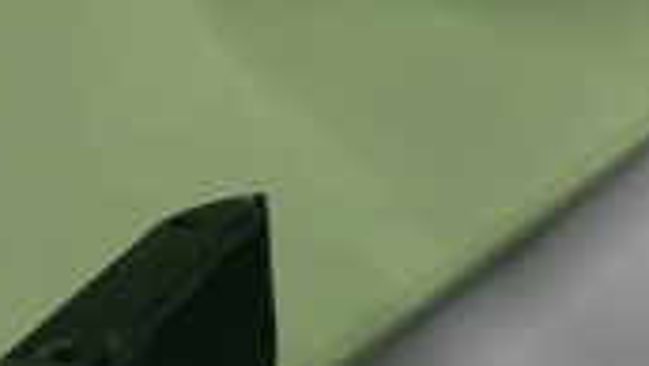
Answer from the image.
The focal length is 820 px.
> Is the distance from the camera to the spot at pixel 292,186 smaller than the distance from the camera to the spot at pixel 424,296? Answer in JSON.
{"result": false}
> Give the depth of the spot at pixel 420,341 relative to the camera. Measure in cm. Answer in JSON.
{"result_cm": 15.6}
> the depth at the spot at pixel 341,262 in cm? Answer in JSON.
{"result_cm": 16.6}
> How far would I have to move to get from the spot at pixel 420,341 to the spot at pixel 424,296 in a straight line in cm? Answer in JSON.
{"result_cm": 1.0}
